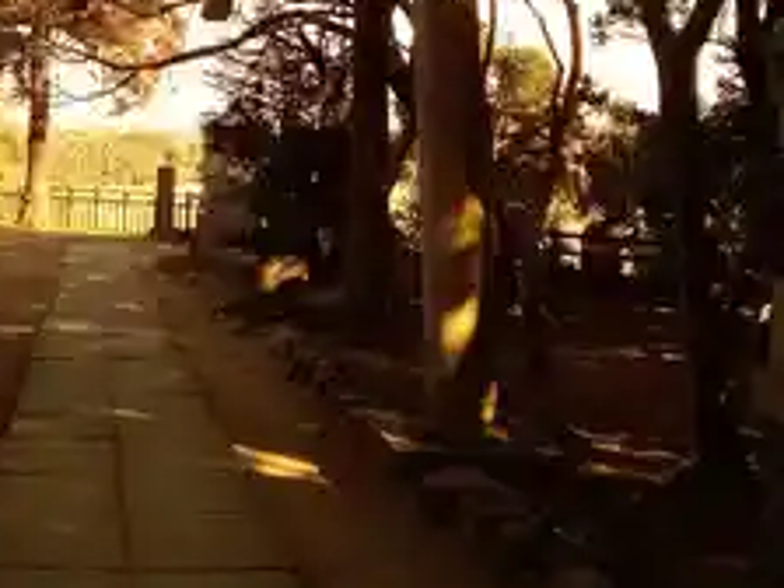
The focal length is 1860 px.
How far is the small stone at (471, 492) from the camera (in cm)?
801.6
